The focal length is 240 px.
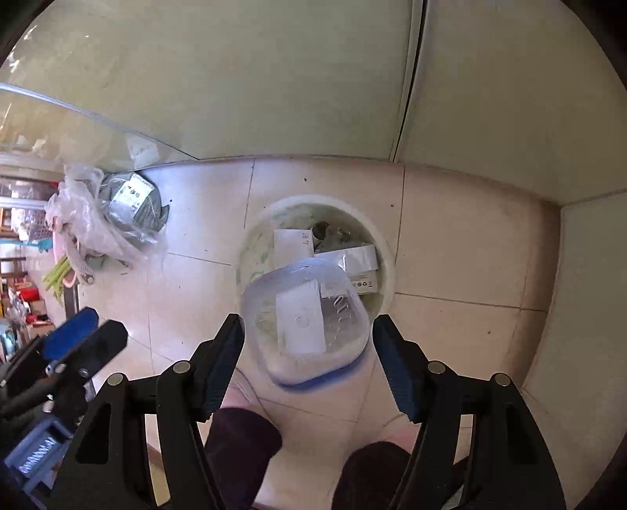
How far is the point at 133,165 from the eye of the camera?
1.256 feet

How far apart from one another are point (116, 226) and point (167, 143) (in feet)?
0.825

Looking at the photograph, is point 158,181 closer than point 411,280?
No

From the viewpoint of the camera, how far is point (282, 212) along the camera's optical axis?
0.398 meters

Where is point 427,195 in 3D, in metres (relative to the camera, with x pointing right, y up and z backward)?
(0.186, 0.097, -0.328)

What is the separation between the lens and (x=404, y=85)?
12.0cm

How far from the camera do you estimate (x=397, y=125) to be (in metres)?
0.181

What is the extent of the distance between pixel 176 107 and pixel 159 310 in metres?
0.495

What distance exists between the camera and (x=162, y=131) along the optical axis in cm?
23.4

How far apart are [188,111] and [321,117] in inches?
5.28

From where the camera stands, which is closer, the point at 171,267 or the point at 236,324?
the point at 236,324

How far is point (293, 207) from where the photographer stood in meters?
0.382

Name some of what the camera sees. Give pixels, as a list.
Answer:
- cluttered shelves (23, 274)

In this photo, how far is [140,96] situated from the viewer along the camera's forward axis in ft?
0.464

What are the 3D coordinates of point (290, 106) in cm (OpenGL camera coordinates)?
(-1.4, 13.4, -18.1)

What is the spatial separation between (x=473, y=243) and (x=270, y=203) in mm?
350

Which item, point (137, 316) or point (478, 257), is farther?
point (137, 316)

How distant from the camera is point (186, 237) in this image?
47.5 centimetres
